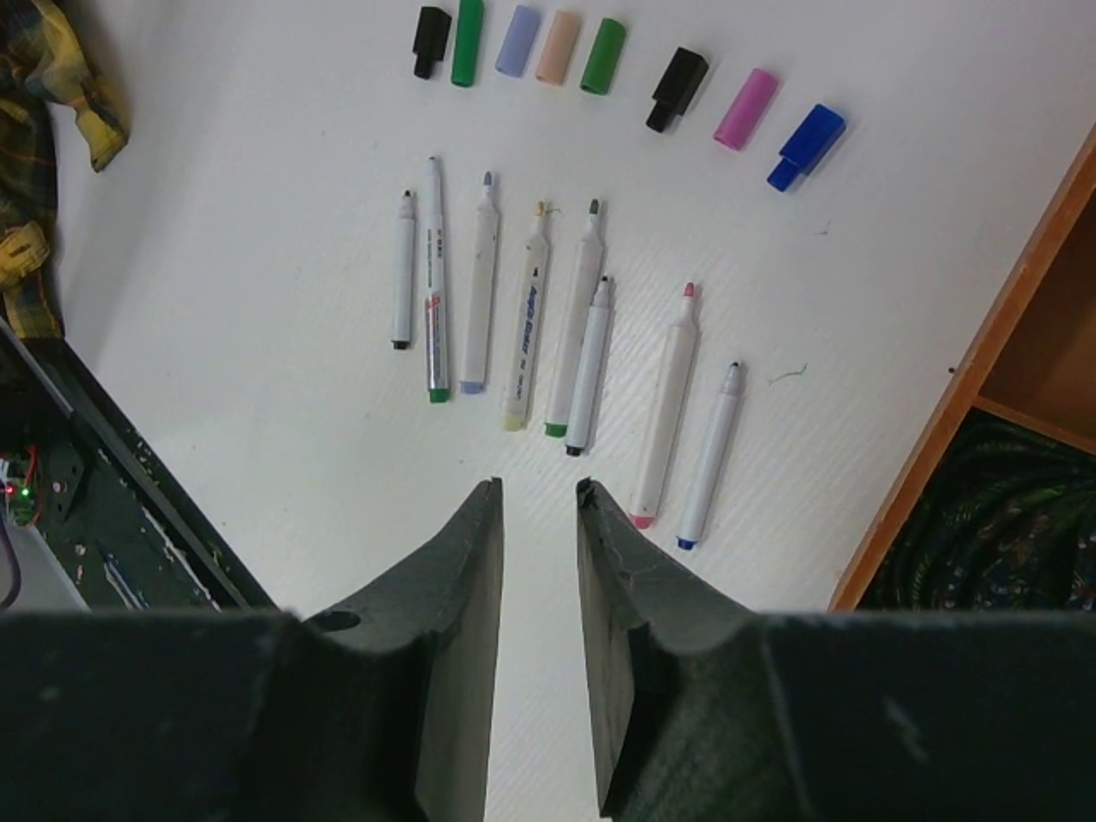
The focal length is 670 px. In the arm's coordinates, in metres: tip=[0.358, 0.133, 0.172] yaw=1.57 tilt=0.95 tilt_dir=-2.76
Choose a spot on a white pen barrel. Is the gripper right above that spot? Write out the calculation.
White pen barrel: pixel (660, 437)
Spot straight below the gripper: (712, 441)
Error right in the image ≈ -0.023 m
Error up in the image ≈ 0.001 m
Image right, in the arm's axes = (cos(yaw), sin(yaw)) = (cos(1.57), sin(1.57)) = (0.001, 1.000)
Image up, in the arm's axes = (-sin(yaw), cos(yaw)) = (-1.000, 0.001)
Move = error right × image right + error up × image up = -0.023 × (0.001, 1.000) + 0.001 × (-1.000, 0.001) = (-0.001, -0.023) m
Target = tip + move = (0.358, 0.133) + (-0.001, -0.023) = (0.357, 0.110) m
Distance to move = √((-0.001)² + (-0.023)²) = 0.023 m
Lined up (within 0.02 m)? 0.023 ≥ 0.02, so no
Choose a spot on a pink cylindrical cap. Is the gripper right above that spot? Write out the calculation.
Pink cylindrical cap: pixel (750, 103)
Spot straight below the gripper: (712, 441)
Error right in the image ≈ 0.016 m
Error up in the image ≈ 0.140 m
Image right, in the arm's axes = (cos(yaw), sin(yaw)) = (cos(1.57), sin(1.57)) = (0.001, 1.000)
Image up, in the arm's axes = (-sin(yaw), cos(yaw)) = (-1.000, 0.001)
Move = error right × image right + error up × image up = 0.016 × (0.001, 1.000) + 0.140 × (-1.000, 0.001) = (-0.140, 0.016) m
Target = tip + move = (0.358, 0.133) + (-0.140, 0.016) = (0.218, 0.149) m
Distance to move = √((-0.140)² + 0.016²) = 0.141 m
Lined up (within 0.02 m)? 0.141 ≥ 0.02, so no
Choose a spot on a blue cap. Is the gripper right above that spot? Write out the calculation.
Blue cap: pixel (824, 124)
Spot straight below the gripper: (712, 441)
Error right in the image ≈ 0.045 m
Error up in the image ≈ 0.125 m
Image right, in the arm's axes = (cos(yaw), sin(yaw)) = (cos(1.57), sin(1.57)) = (0.001, 1.000)
Image up, in the arm's axes = (-sin(yaw), cos(yaw)) = (-1.000, 0.001)
Move = error right × image right + error up × image up = 0.045 × (0.001, 1.000) + 0.125 × (-1.000, 0.001) = (-0.125, 0.045) m
Target = tip + move = (0.358, 0.133) + (-0.125, 0.045) = (0.233, 0.178) m
Distance to move = √((-0.125)² + 0.045²) = 0.133 m
Lined up (within 0.02 m)? 0.133 ≥ 0.02, so no
